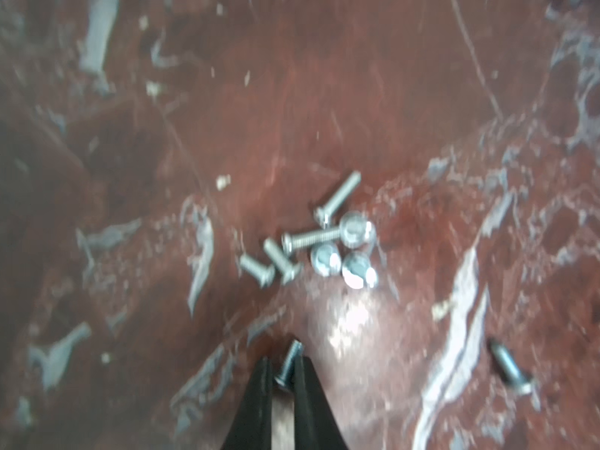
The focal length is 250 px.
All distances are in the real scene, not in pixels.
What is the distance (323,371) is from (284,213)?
0.200 feet

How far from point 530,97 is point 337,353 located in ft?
0.423

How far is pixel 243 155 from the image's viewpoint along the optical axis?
9.5 cm

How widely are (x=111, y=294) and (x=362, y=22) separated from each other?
13.7cm

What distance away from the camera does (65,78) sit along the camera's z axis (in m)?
0.084

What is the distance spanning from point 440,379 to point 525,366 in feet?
0.130

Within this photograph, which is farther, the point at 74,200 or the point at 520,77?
the point at 520,77

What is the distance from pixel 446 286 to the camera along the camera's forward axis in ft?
0.360

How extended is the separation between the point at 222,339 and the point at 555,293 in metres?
0.143

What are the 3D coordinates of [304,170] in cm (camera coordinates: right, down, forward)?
(0.1, -2.0, 9.9)

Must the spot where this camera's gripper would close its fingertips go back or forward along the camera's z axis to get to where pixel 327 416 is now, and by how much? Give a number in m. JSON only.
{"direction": "back", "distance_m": 0.029}

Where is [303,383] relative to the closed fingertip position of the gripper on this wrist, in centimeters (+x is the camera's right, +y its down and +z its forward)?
(0.8, -0.5, -1.7)

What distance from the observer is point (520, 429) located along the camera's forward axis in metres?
0.117

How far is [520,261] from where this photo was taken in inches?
4.52

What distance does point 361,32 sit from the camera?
10.1cm

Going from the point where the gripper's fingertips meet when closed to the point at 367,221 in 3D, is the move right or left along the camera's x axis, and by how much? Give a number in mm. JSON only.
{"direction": "right", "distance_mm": 34}

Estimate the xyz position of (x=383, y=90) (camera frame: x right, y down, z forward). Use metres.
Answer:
(0.033, -0.050, 0.103)

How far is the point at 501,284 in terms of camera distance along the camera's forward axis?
0.373 ft

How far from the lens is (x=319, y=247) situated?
0.098 meters

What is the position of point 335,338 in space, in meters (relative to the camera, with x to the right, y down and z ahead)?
(0.014, 0.043, 0.102)

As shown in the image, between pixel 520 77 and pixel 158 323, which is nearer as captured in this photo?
pixel 158 323

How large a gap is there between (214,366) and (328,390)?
46mm

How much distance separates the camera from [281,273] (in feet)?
0.322

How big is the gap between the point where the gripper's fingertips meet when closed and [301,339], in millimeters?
12
